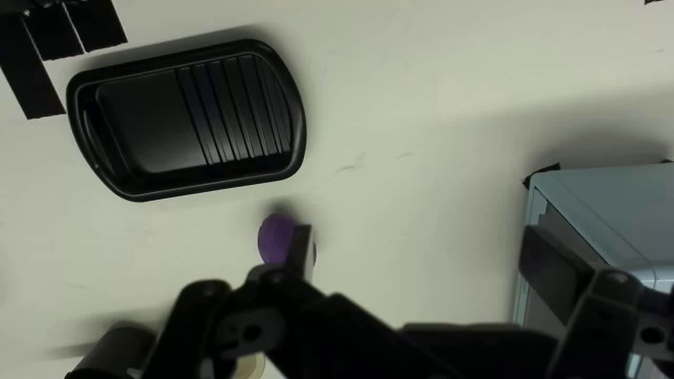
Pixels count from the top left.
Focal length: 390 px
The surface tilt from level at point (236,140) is 1°.
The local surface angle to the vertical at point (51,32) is 90°.
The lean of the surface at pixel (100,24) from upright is 90°.
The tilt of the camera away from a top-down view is 26°.
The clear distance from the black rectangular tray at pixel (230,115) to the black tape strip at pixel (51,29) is 2.0 cm.
